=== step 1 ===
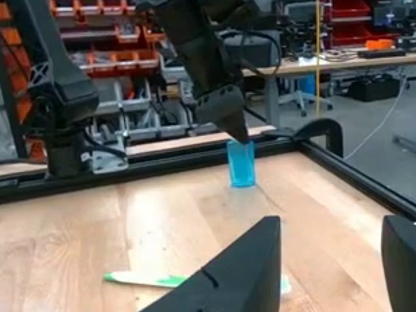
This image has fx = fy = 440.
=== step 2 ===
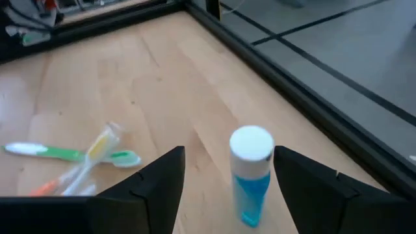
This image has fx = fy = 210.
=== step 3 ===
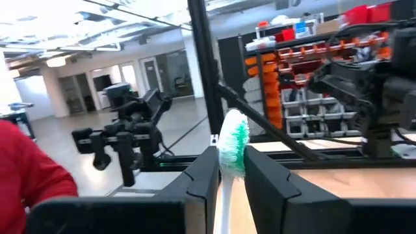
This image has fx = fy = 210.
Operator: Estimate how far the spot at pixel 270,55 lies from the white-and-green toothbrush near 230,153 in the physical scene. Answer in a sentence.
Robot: The white-and-green toothbrush near 230,153 and the spot at pixel 270,55 sit about 247 cm from each other.
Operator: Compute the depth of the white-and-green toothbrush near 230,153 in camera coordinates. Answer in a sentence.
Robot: The distance from the camera to the white-and-green toothbrush near 230,153 is 10 cm.
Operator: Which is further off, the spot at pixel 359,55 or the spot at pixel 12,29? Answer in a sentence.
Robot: In this photo, of the spot at pixel 359,55 and the spot at pixel 12,29, the more distant one is the spot at pixel 12,29.
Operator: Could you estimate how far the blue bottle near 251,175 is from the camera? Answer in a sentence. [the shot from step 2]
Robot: Looking through the camera, the blue bottle near 251,175 is about 11 cm away.
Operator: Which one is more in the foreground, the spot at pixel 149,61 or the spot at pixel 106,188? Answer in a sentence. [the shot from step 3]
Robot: Measured from the camera, the closer of the spot at pixel 149,61 and the spot at pixel 106,188 is the spot at pixel 106,188.
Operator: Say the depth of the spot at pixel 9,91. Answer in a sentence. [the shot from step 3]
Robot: The spot at pixel 9,91 appears at a camera distance of 457 cm.
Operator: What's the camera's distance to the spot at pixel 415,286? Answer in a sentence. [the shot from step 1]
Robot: From the lens, the spot at pixel 415,286 is about 8 cm away.
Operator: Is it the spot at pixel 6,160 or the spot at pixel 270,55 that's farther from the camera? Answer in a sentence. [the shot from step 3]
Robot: Looking at the spot at pixel 6,160 and the spot at pixel 270,55, the one further back is the spot at pixel 270,55.
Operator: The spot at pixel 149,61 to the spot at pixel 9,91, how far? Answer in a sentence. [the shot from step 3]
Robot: Measured in 3D, the distance from the spot at pixel 149,61 to the spot at pixel 9,91 is 309 cm.
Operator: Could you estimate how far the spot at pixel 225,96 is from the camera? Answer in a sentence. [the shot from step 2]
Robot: The range from the camera to the spot at pixel 225,96 is 27 cm.
